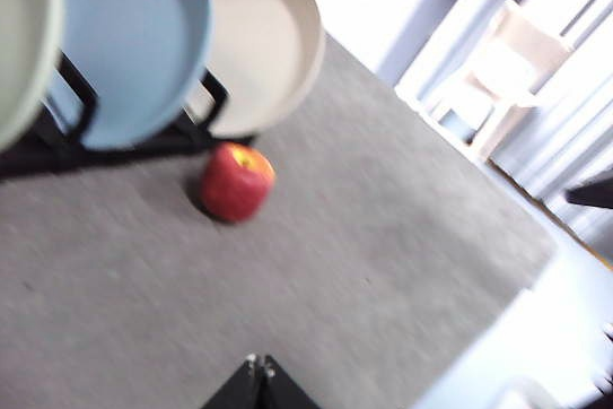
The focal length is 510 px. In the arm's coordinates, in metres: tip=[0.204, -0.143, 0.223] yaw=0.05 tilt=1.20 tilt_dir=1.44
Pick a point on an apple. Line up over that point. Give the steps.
Apple: pixel (236, 182)
Going straight down, the gripper lands: below the image
Gap right in the image ≈ 0.046 m
Gap up in the image ≈ 0.318 m
Image right, in the arm's axes = (cos(yaw), sin(yaw)) = (cos(0.05), sin(0.05)) = (0.999, 0.050)
Image up, in the arm's axes = (-sin(yaw), cos(yaw)) = (-0.050, 0.999)
Move = gap right × image right + gap up × image up = 0.046 × (0.999, 0.050) + 0.318 × (-0.050, 0.999) = (0.030, 0.320) m
Goal = tip + move = (0.204, -0.143) + (0.030, 0.320) = (0.234, 0.177) m
Length of the move = √(0.030² + 0.320²) = 0.321 m
Lined up before the move (within 0.02 m)? 0.321 ≥ 0.02, so no
